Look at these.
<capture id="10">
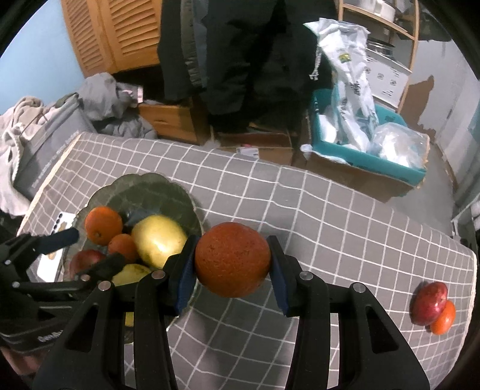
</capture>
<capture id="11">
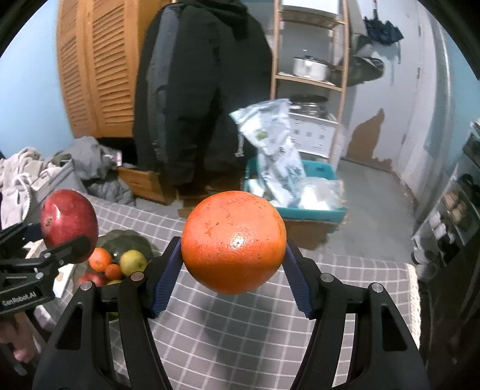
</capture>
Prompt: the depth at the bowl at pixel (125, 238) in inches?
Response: Roughly 16.2 inches.

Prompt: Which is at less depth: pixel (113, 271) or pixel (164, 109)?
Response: Pixel (113, 271).

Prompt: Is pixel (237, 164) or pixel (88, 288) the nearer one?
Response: Pixel (88, 288).

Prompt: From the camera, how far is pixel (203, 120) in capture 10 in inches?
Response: Roughly 30.6 inches.

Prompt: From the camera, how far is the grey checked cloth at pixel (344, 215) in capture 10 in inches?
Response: Roughly 9.1 inches.

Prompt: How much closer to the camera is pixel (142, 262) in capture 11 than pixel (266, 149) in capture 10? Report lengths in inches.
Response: 10.8 inches.

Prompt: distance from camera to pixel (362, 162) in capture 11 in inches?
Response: Roughly 56.8 inches.

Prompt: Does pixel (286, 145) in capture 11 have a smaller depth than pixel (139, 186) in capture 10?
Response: No.

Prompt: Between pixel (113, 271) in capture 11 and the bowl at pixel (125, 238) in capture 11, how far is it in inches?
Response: Roughly 4.1 inches.

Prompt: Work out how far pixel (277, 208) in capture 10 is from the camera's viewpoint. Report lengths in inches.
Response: Roughly 9.4 inches.

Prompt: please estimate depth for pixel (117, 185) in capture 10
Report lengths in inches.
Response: Roughly 10.6 inches.

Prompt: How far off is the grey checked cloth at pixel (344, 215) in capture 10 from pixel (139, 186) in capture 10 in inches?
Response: Roughly 12.7 inches.

